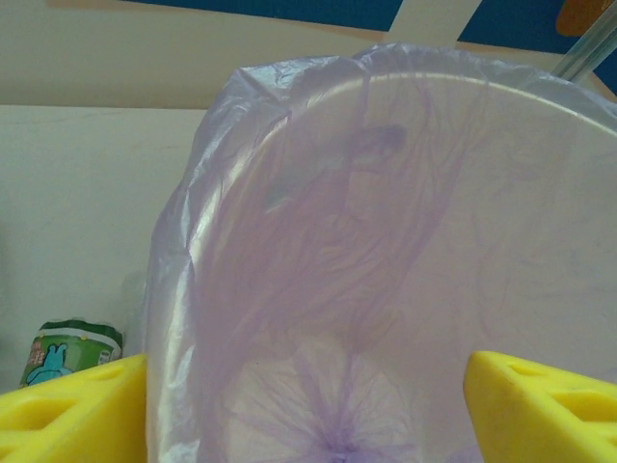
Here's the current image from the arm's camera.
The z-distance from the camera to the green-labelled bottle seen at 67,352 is 27.5 centimetres.
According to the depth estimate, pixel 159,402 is 7.3 centimetres from the camera.
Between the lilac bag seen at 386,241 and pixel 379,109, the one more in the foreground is pixel 379,109.
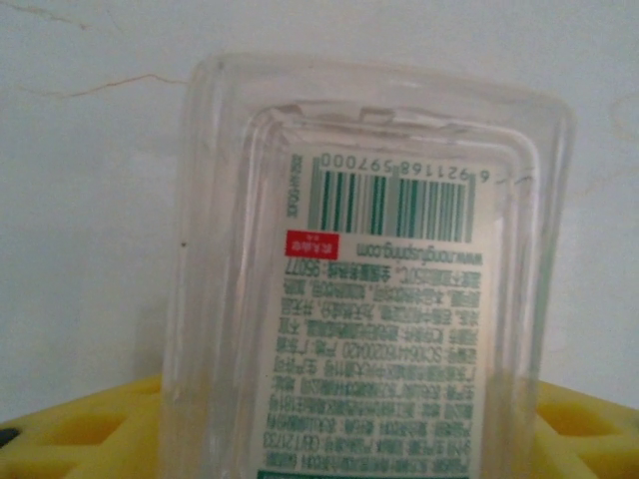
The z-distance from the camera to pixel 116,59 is 9.6 centimetres.
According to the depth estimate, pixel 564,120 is 11.2 centimetres from the camera.
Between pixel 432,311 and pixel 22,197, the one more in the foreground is pixel 432,311.
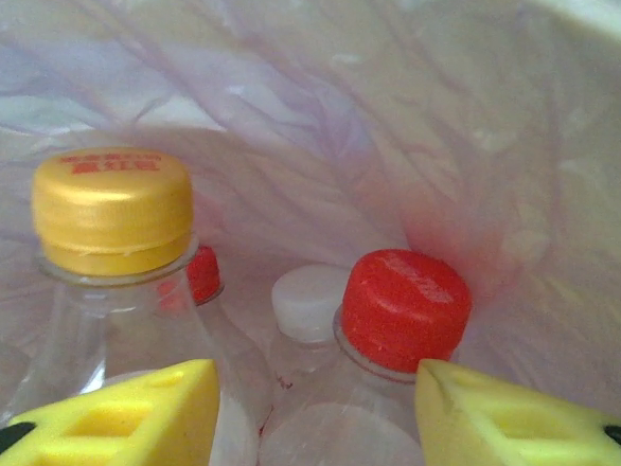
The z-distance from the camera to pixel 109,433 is 7.3 centimetres.
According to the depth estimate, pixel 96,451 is 5.9 centimetres from the camera.
